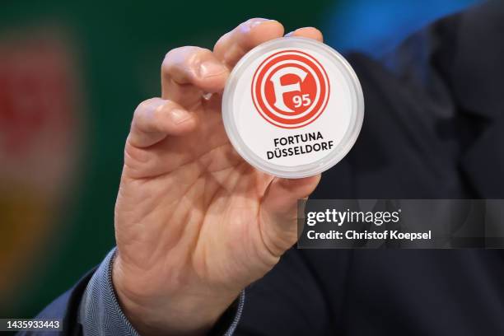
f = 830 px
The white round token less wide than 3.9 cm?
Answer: no
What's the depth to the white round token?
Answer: 38.4 cm
